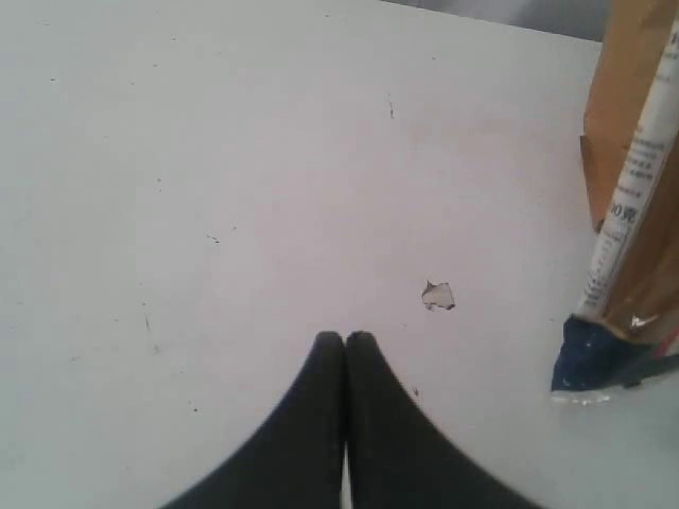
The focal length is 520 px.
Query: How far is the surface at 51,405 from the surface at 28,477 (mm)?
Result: 31 millimetres
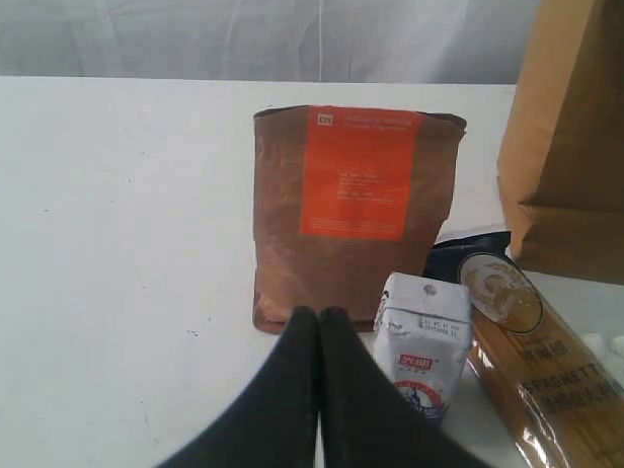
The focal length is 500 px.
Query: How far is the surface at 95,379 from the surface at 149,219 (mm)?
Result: 170 millimetres
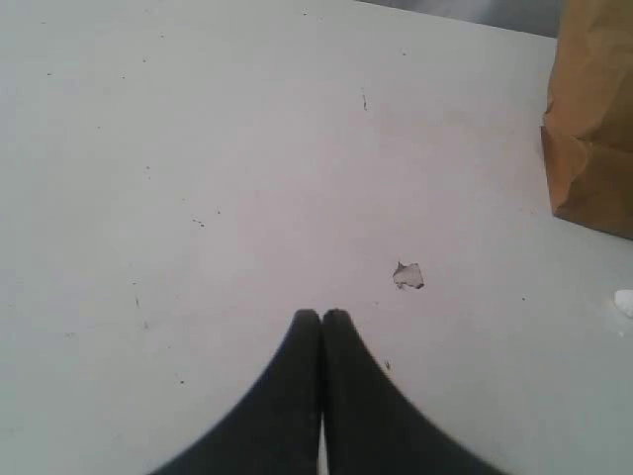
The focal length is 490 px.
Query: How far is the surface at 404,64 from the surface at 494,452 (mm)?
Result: 416 millimetres
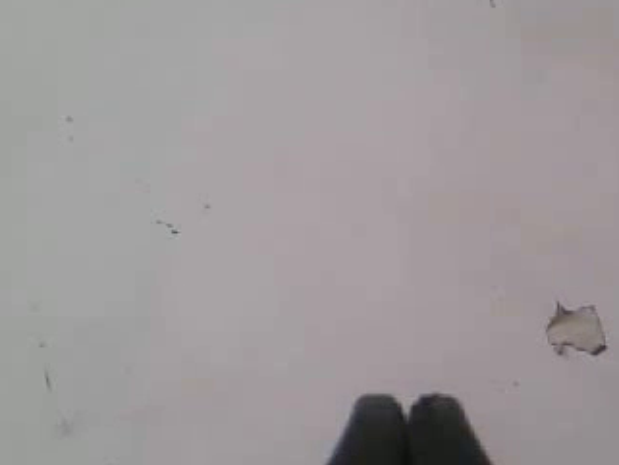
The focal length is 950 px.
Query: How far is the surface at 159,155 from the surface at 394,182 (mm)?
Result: 86 millimetres
